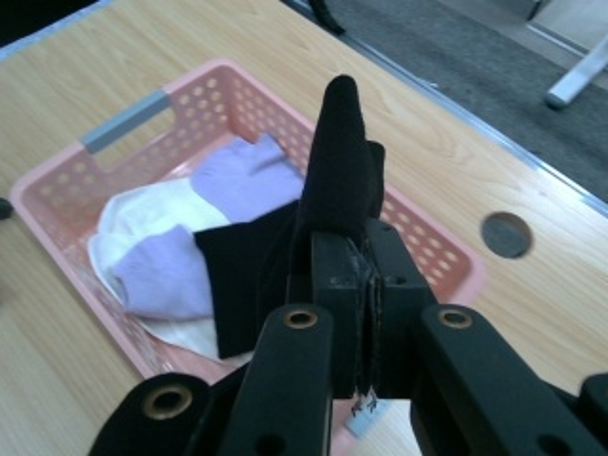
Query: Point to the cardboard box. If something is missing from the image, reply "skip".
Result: skip
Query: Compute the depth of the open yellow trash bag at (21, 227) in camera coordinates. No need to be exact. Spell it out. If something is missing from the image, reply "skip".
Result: skip
Query: What's the length of the vector from pixel (599, 145) to the tabletop at (578, 285)? No need to be exact. Spell it out. If something is missing from the image, reply "skip".
Result: one hundred nine centimetres
